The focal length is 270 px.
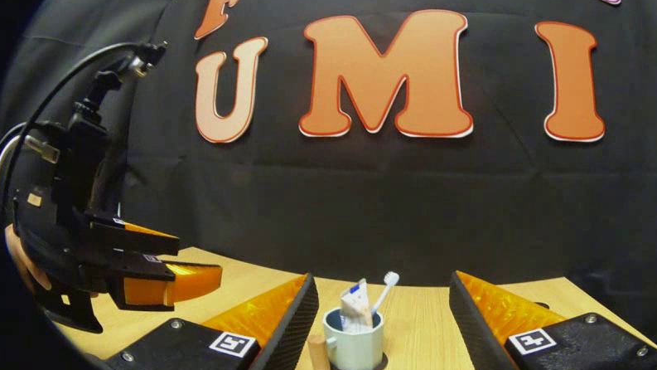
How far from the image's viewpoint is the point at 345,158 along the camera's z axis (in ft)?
1.80

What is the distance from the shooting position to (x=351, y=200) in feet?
1.84

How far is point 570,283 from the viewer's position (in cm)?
36.8

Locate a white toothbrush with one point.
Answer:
[389, 281]

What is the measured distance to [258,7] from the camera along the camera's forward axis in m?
0.59

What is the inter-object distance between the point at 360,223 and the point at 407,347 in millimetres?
310

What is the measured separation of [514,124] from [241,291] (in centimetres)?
71.2

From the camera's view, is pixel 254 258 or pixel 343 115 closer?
pixel 343 115

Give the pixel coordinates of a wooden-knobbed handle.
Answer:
[317, 355]

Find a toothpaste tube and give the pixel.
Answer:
[353,310]

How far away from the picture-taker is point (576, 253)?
0.38 meters

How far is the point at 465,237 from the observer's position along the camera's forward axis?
0.48 metres

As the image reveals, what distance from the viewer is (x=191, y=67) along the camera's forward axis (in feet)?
2.40

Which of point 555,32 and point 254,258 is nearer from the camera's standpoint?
point 555,32

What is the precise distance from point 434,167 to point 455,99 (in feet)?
0.51

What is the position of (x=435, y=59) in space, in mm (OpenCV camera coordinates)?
(196, -272, 422)

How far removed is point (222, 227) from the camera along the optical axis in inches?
29.36

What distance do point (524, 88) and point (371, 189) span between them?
0.39m

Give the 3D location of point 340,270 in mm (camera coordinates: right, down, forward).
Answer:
(21, 233, 613)
